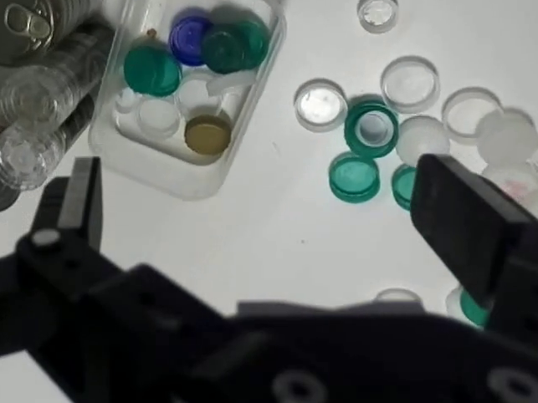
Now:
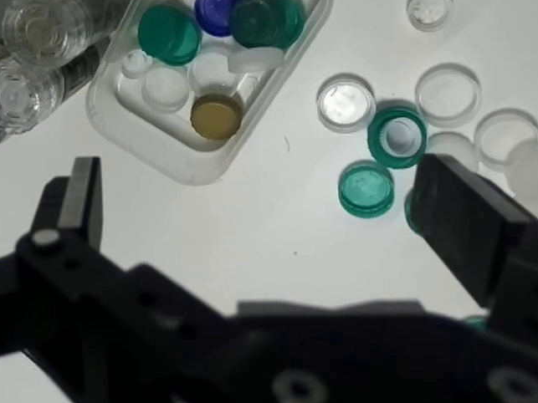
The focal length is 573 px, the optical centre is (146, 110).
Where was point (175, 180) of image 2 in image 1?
[183, 194]
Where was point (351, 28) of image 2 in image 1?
[312, 39]
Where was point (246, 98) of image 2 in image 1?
[231, 113]
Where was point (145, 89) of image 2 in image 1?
[140, 119]
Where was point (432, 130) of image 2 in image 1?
[401, 117]
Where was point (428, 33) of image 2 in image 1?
[381, 33]
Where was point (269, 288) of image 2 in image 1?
[285, 277]
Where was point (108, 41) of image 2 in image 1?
[98, 85]
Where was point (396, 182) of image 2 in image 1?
[380, 169]
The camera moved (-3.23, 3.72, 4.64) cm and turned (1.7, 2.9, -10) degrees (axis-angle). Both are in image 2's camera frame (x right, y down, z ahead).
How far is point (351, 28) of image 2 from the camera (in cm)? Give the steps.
In image 1: (312, 39)
Lens distortion: small
Corrected for the turn = (312, 39) rotated by (-1.7, -2.9, 10) degrees = (289, 84)
Disparity in x = 289 − 351 = -62 px
Pixels from centre = 289 − 146 = 143 px
Depth = (focal length × move right − pixels from centre × move ahead) / disparity = (573 × (-3.23) − 143 × 4.64) / (-62) = (-1850.79 − 663.52) / (-62) = -2514.31 / (-62) = 40.6 cm
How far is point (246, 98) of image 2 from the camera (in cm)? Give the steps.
In image 1: (231, 113)
Lens distortion: small
Corrected for the turn = (231, 113) rotated by (-1.7, -2.9, 10) degrees = (198, 142)
Disparity in x = 198 − 246 = -48 px
Pixels from centre = 198 − 146 = 52 px
Depth = (focal length × move right − pixels from centre × move ahead) / disparity = (573 × (-3.23) − 52 × 4.64) / (-48) = (-1850.79 − 241.28) / (-48) = -2092.07 / (-48) = 43.6 cm
